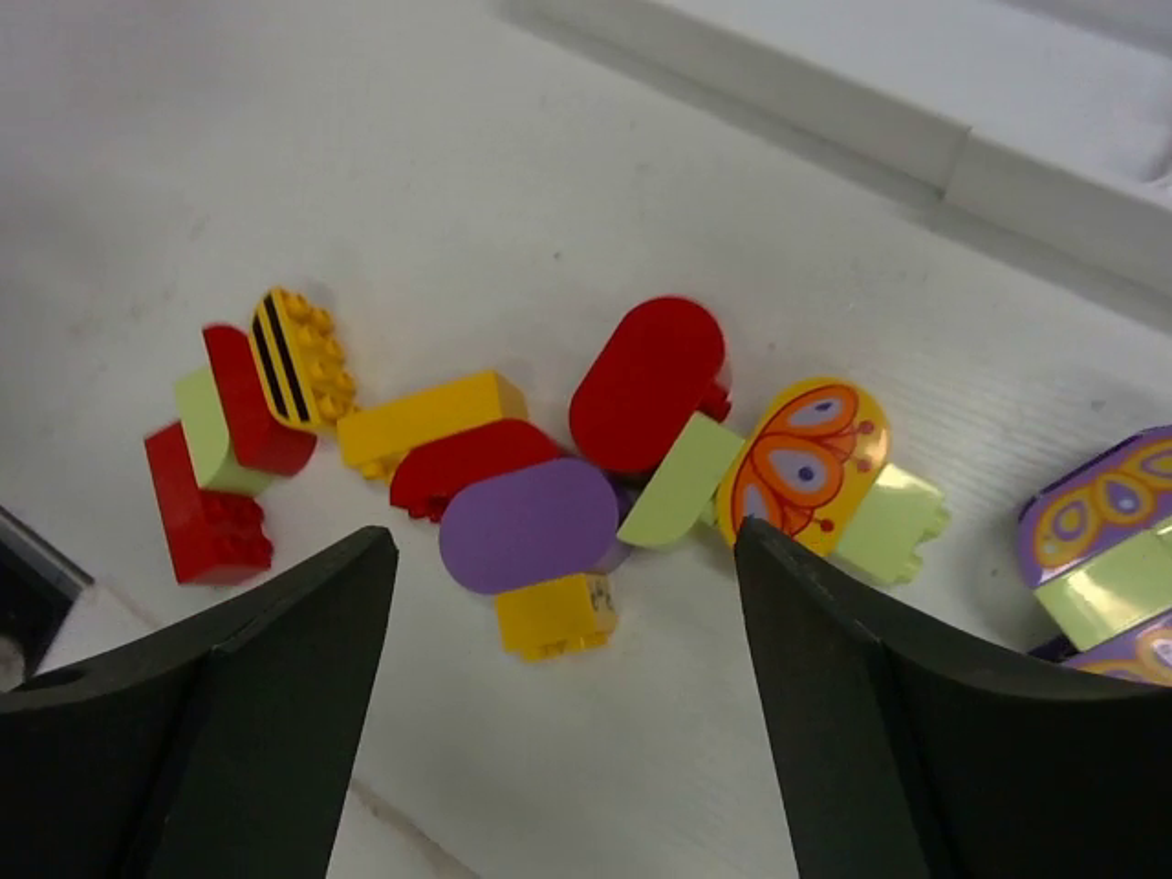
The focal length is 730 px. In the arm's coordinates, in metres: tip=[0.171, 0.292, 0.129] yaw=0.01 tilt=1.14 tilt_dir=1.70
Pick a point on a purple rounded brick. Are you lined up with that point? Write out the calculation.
Purple rounded brick: at (528, 522)
Spot straight below the gripper: (658, 576)
Error right in the image: about -0.037 m
Error up in the image: about 0.016 m
Image right, in the arm's axes = (cos(yaw), sin(yaw)) = (cos(0.01), sin(0.01)) = (1.000, 0.010)
Image up, in the arm's axes = (-sin(yaw), cos(yaw)) = (-0.010, 1.000)
Move = error right * image right + error up * image up = -0.037 * (1.000, 0.010) + 0.016 * (-0.010, 1.000) = (-0.037, 0.016) m
New position = tip + move = (0.171, 0.292) + (-0.037, 0.016) = (0.134, 0.308) m
Distance to move = sqrt((-0.037)^2 + 0.016^2) = 0.040 m
Lined up (within 0.02 m)? 0.040 >= 0.02, so no
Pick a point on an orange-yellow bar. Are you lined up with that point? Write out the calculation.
Orange-yellow bar: at (431, 418)
Spot straight below the gripper: (658, 576)
Error right in the image: about -0.073 m
Error up in the image: about 0.055 m
Image right, in the arm's axes = (cos(yaw), sin(yaw)) = (cos(0.01), sin(0.01)) = (1.000, 0.010)
Image up, in the arm's axes = (-sin(yaw), cos(yaw)) = (-0.010, 1.000)
Move = error right * image right + error up * image up = -0.073 * (1.000, 0.010) + 0.055 * (-0.010, 1.000) = (-0.074, 0.054) m
New position = tip + move = (0.171, 0.292) + (-0.074, 0.054) = (0.097, 0.346) m
Distance to move = sqrt((-0.074)^2 + 0.054^2) = 0.092 m
Lined up (within 0.02 m)? 0.092 >= 0.02, so no
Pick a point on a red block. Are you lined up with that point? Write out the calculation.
Red block: at (200, 504)
Spot straight below the gripper: (658, 576)
Error right in the image: about -0.172 m
Error up in the image: about 0.030 m
Image right, in the arm's axes = (cos(yaw), sin(yaw)) = (cos(0.01), sin(0.01)) = (1.000, 0.010)
Image up, in the arm's axes = (-sin(yaw), cos(yaw)) = (-0.010, 1.000)
Move = error right * image right + error up * image up = -0.172 * (1.000, 0.010) + 0.030 * (-0.010, 1.000) = (-0.172, 0.028) m
New position = tip + move = (0.171, 0.292) + (-0.172, 0.028) = (-0.001, 0.320) m
Distance to move = sqrt((-0.172)^2 + 0.028^2) = 0.174 m
Lined up (within 0.02 m)? 0.174 >= 0.02, so no
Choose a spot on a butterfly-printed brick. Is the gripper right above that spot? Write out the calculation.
Butterfly-printed brick: at (803, 456)
Spot straight below the gripper: (658, 576)
Error right in the image: about 0.051 m
Error up in the image: about 0.031 m
Image right, in the arm's axes = (cos(yaw), sin(yaw)) = (cos(0.01), sin(0.01)) = (1.000, 0.010)
Image up, in the arm's axes = (-sin(yaw), cos(yaw)) = (-0.010, 1.000)
Move = error right * image right + error up * image up = 0.051 * (1.000, 0.010) + 0.031 * (-0.010, 1.000) = (0.051, 0.032) m
New position = tip + move = (0.171, 0.292) + (0.051, 0.032) = (0.222, 0.324) m
Distance to move = sqrt(0.051^2 + 0.032^2) = 0.060 m
Lined up (within 0.02 m)? 0.060 >= 0.02, so no
